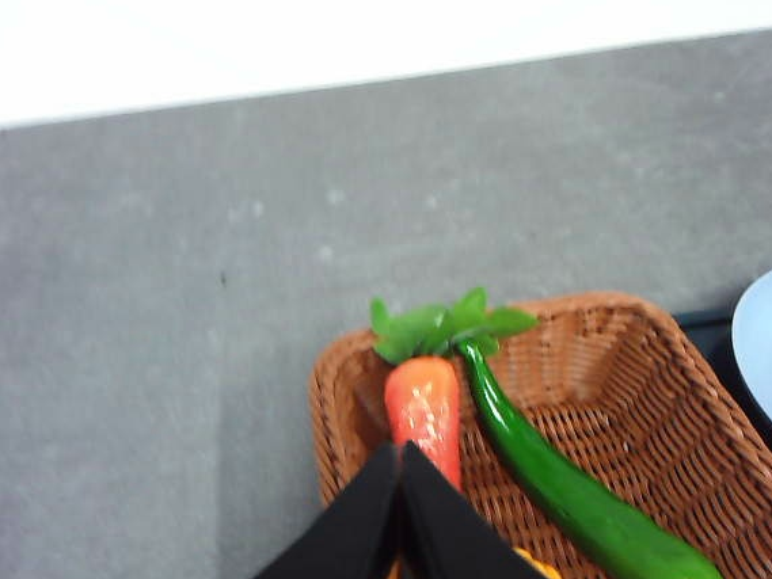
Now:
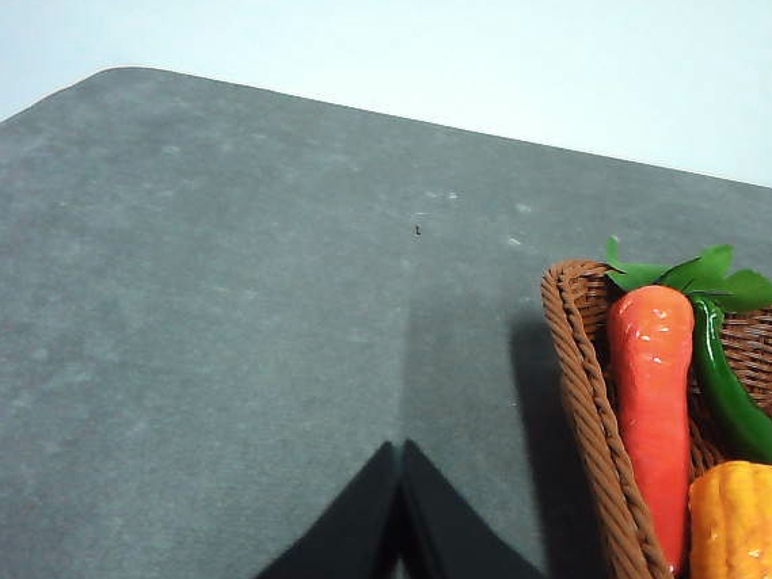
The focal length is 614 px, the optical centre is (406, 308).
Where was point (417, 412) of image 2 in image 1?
[234, 540]
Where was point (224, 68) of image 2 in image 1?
out of view
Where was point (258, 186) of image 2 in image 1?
[43, 285]
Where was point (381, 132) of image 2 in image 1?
[175, 136]
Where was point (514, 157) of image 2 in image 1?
[324, 117]
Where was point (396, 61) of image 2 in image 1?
[162, 48]
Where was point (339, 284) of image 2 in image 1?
[144, 395]
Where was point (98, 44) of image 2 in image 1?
out of view
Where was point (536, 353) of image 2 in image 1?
hidden
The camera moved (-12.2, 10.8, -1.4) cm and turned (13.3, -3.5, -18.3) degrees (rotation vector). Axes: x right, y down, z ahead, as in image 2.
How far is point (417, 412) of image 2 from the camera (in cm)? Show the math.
In image 1: (234, 540)
Lens distortion: small
Corrected for the turn = (234, 540) rotated by (-13.3, 3.5, 18.3) degrees = (163, 642)
Shift in x = 163 - 417 = -254 px
Pixels from centre = 163 - 406 = -243 px
Depth = (focal length × move right - pixels from centre × move ahead) / shift = (614 × (-12.2) - (-243) × (-1.4)) / (-254) = (-7490.8 - 340.2) / (-254) = -7831 / (-254) = 30.8 cm
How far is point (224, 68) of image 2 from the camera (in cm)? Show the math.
In image 1: out of view, so can't triangulate
Depth by eye ≈ 70.1 cm
